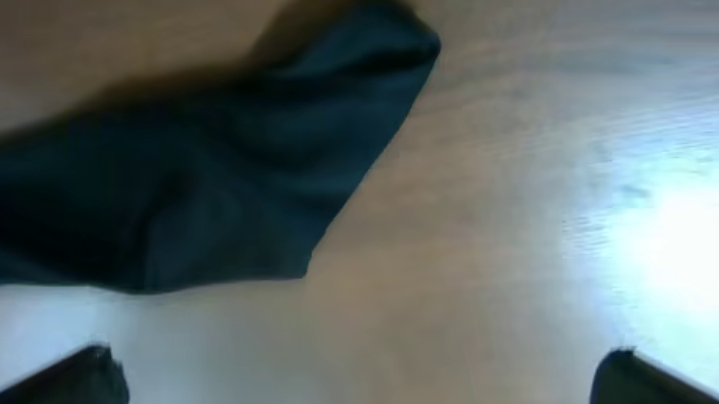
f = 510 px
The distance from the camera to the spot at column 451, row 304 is 27.3 cm.
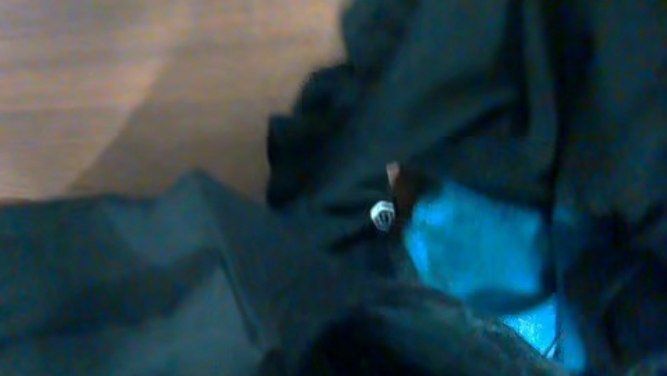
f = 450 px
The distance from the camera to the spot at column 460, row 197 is 28.1 cm.
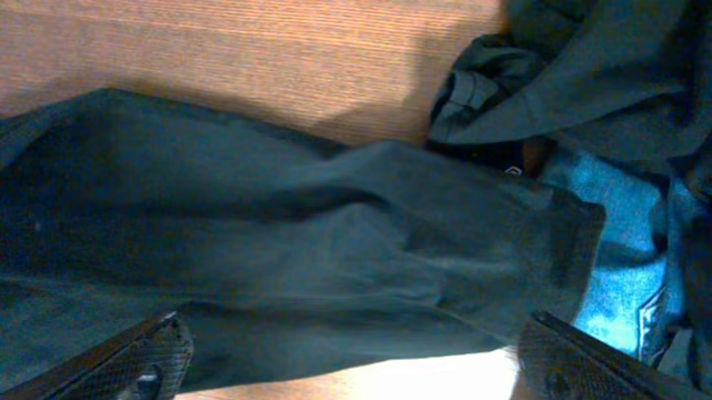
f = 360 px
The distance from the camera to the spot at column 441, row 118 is 27.1 cm.
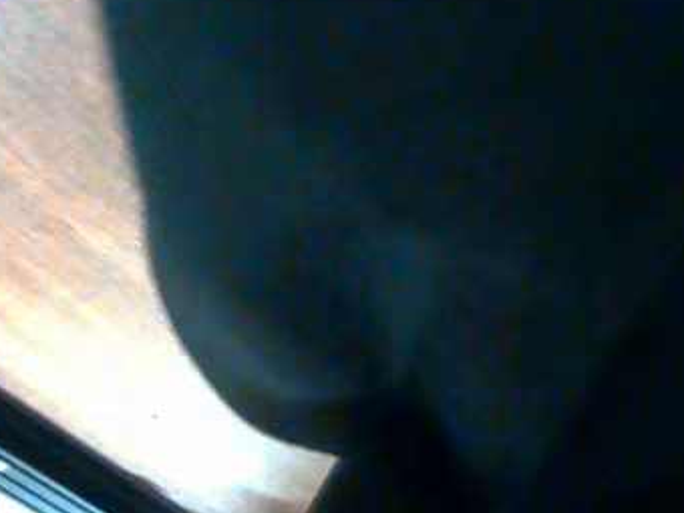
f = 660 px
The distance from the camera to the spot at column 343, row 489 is 7.5 cm.
